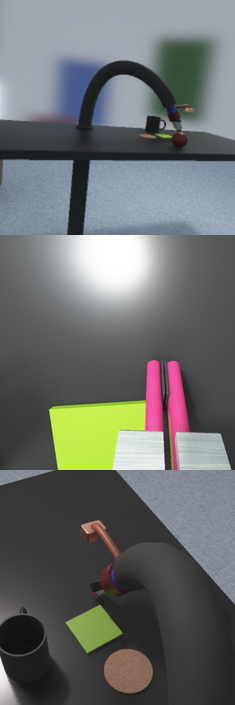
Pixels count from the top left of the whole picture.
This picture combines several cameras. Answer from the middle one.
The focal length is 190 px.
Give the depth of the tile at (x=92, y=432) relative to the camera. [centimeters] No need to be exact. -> 15 centimeters.
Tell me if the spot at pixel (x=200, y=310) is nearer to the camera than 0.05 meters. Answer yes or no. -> No.
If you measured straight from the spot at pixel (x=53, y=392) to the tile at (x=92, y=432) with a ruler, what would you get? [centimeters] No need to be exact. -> 5 centimeters.
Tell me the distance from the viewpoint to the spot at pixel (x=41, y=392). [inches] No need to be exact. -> 7 inches.
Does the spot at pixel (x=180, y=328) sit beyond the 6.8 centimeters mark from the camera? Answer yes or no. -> Yes.
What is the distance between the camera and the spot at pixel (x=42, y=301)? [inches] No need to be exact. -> 6 inches.
